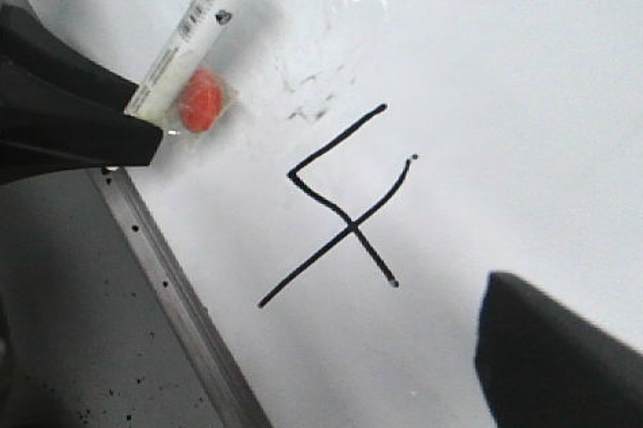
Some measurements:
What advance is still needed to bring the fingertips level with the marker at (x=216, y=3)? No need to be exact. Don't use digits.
Fifteen centimetres

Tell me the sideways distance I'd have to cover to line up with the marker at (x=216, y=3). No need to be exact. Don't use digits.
One centimetre left

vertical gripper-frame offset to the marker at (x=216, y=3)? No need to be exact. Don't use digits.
Four centimetres up

